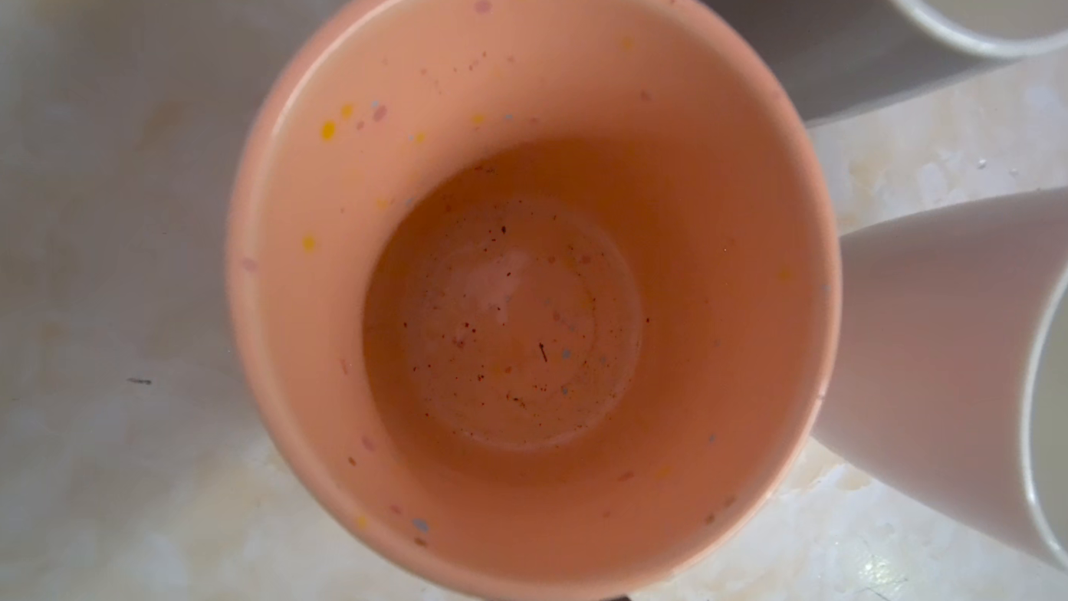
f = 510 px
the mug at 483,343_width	8.3 centimeters
